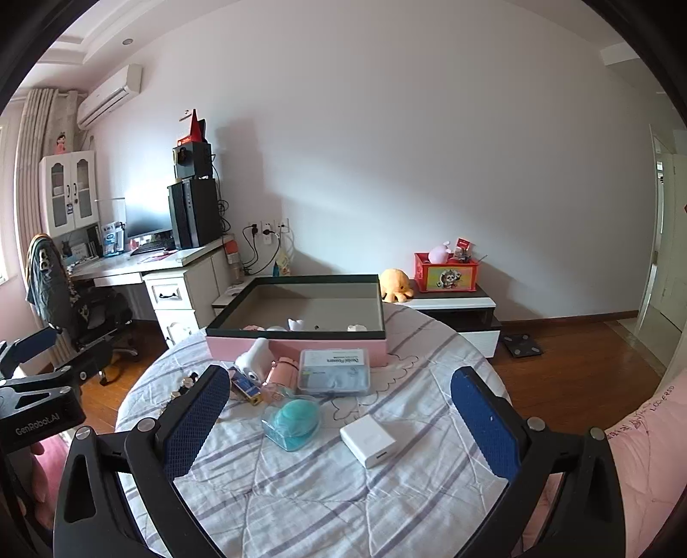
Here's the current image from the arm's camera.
What's the depth to the spot at 123,292?
[A] 3.01 meters
[B] 1.75 meters
[C] 5.19 meters
Answer: [B]
What's farther from the viewpoint: the spot at 235,478 or the spot at 381,204?
[A] the spot at 381,204
[B] the spot at 235,478
Answer: [A]
Please identify which of the spot at 470,281 and the spot at 138,353 is nearest the camera.
[A] the spot at 470,281
[B] the spot at 138,353
Answer: [A]
Depth to the spot at 143,351, please.
[A] 0.73 meters
[B] 1.60 meters
Answer: [B]
From where this photo was taken, how far away is the spot at 405,113?
[A] 1.20 meters
[B] 2.28 meters
Answer: [A]
I want to know how far the spot at 143,351 is from the spot at 123,292.
[A] 0.60 meters
[B] 0.38 meters
Answer: [A]
